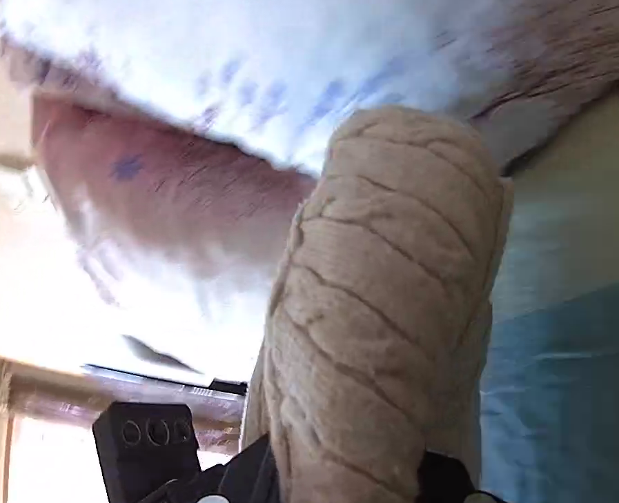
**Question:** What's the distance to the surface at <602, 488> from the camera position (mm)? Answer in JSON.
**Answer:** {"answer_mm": 116}

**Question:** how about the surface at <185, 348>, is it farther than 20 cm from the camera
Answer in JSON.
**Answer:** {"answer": true}

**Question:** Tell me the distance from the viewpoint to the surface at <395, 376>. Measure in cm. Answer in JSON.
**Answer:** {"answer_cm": 8.4}

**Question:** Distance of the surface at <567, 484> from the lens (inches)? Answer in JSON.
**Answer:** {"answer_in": 5.3}

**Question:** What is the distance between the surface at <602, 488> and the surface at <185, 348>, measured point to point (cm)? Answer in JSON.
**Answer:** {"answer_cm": 46.0}

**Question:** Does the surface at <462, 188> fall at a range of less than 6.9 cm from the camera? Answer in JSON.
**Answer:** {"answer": false}

